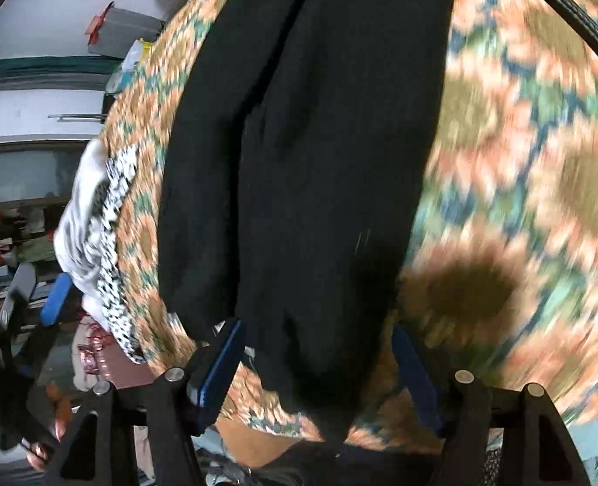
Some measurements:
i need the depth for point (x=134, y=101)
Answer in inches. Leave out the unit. 11.6
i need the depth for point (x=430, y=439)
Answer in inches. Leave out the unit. 4.5
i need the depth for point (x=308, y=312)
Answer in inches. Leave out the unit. 5.6
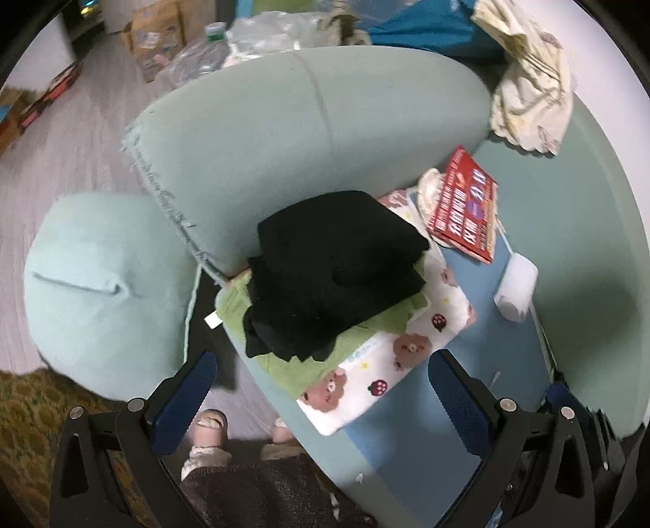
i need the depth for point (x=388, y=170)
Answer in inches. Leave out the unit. 13.5
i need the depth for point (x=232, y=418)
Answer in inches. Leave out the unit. 26.8
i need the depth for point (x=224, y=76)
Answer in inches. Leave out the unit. 7.5
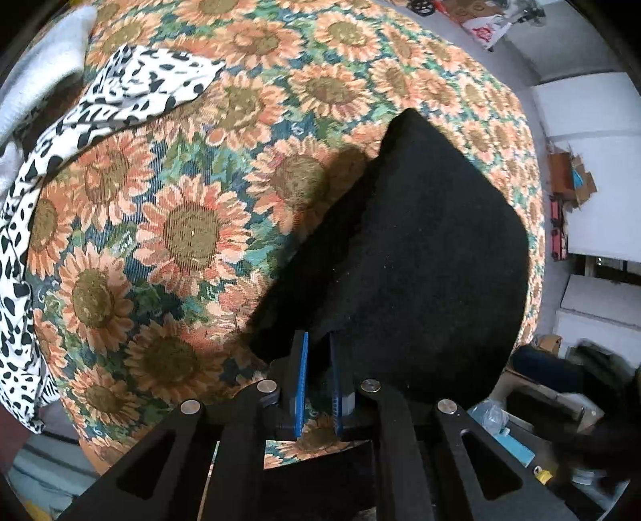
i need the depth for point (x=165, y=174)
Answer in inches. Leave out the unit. 5.6
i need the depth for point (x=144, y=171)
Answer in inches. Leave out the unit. 5.3
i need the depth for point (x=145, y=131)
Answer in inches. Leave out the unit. 5.1
